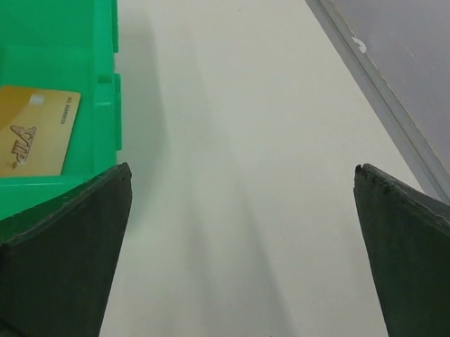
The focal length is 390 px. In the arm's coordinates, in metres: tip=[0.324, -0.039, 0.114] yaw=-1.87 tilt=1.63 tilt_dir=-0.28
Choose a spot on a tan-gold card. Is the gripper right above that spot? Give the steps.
Tan-gold card: at (23, 141)
Where the gripper would land: (204, 275)
Gap right in the image: about -0.124 m
Gap up in the image: about 0.072 m
Image right, in the arm's axes = (cos(yaw), sin(yaw)) = (cos(-1.87), sin(-1.87)) = (-0.295, -0.956)
Image up, in the arm's axes = (-sin(yaw), cos(yaw)) = (0.956, -0.295)
Move = gap right * image right + gap up * image up = -0.124 * (-0.295, -0.956) + 0.072 * (0.956, -0.295) = (0.105, 0.097) m
Target = tip + move = (0.324, -0.039) + (0.105, 0.097) = (0.429, 0.058) m
Length of the move = sqrt(0.105^2 + 0.097^2) = 0.143 m
Lined up (within 0.02 m)? 0.143 >= 0.02, so no
